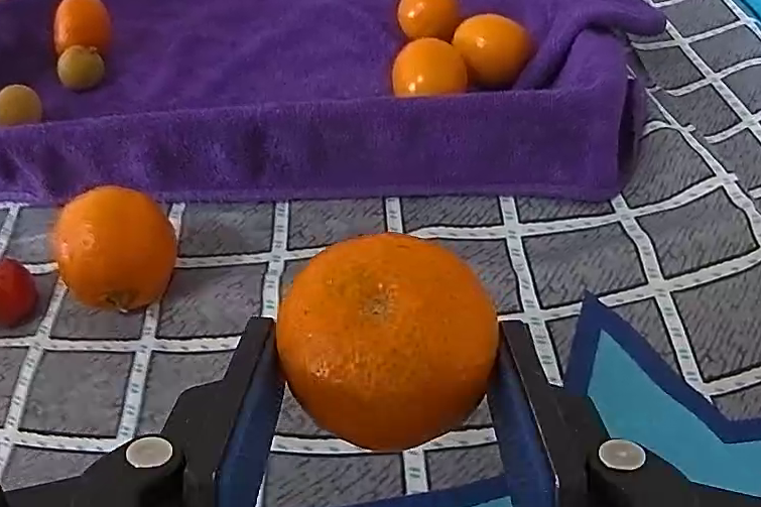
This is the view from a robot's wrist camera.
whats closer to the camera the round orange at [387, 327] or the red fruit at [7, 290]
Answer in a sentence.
The round orange sits closer.
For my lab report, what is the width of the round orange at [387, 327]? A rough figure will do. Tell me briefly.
Just about 4 cm.
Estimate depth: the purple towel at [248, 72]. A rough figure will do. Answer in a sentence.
That's 30 cm.
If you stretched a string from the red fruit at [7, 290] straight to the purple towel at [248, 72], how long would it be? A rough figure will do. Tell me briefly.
About 16 cm.
